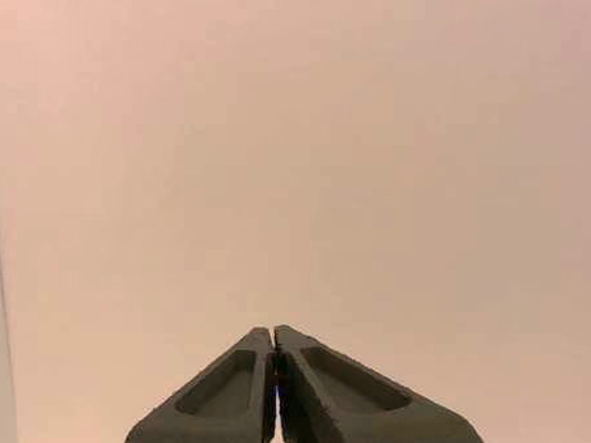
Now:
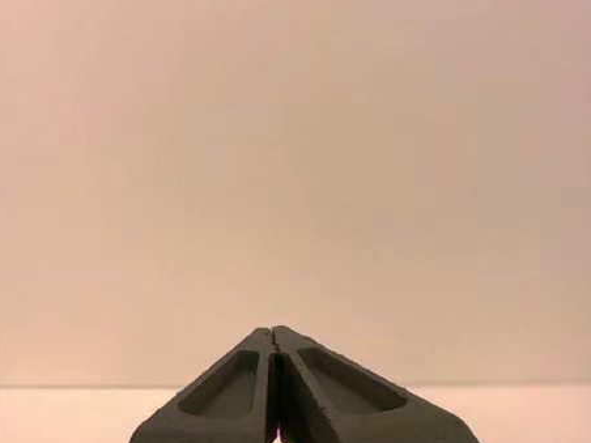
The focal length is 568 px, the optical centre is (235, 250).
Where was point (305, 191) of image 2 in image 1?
[346, 280]
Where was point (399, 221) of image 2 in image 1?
[442, 310]
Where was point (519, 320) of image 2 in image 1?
[573, 413]
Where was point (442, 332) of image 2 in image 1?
[491, 425]
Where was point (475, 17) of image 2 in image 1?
[511, 113]
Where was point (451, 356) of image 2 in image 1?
out of view
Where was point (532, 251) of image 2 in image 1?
[583, 341]
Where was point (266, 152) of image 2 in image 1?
[307, 242]
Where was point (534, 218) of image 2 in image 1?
[582, 308]
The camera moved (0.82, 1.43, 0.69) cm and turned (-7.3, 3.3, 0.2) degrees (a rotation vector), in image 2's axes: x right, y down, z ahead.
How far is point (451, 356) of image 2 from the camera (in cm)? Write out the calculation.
Same point in image 1: out of view, so can't triangulate
Estimated depth ~ 57.5 cm
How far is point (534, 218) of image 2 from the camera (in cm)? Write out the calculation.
Same point in image 1: (582, 308)
Lens distortion: small
With the camera's turn undone = (582, 308) rotated by (7.3, -3.3, -0.2) degrees = (537, 234)
Shift in y = 234 - 218 = 16 px
Pixels from centre = 234 - 250 = -16 px
Depth = (focal length * move down - pixels from centre * move ahead) / shift = (568 * 1.43 - (-16) * 0.69) / 16 = (812.24 - (-11.04)) / 16 = 823.28 / 16 = 51.5 cm
